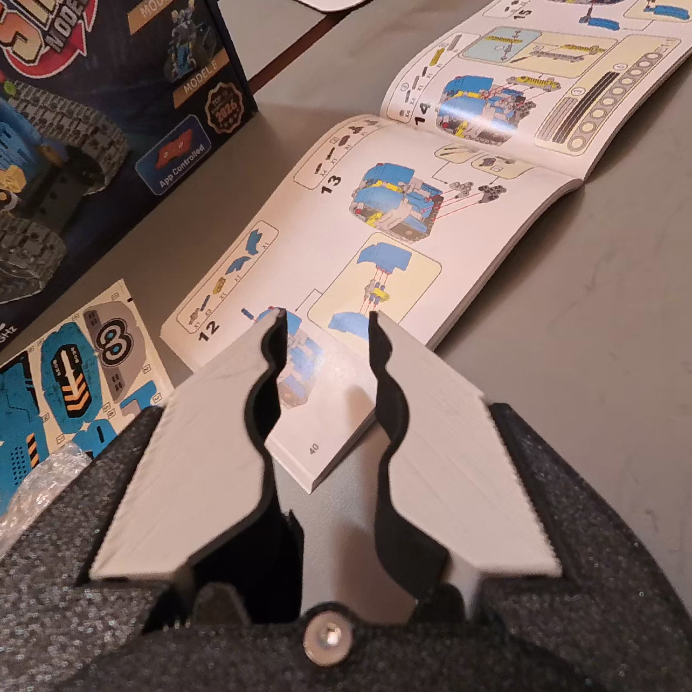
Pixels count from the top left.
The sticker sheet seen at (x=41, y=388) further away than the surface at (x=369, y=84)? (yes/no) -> no
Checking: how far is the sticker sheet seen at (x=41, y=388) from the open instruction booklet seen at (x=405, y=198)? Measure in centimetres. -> 22.2
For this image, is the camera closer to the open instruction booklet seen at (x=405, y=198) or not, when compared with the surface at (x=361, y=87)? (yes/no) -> yes
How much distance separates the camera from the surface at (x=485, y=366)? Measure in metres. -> 0.174
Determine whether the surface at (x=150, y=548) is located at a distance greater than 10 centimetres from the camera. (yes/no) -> no
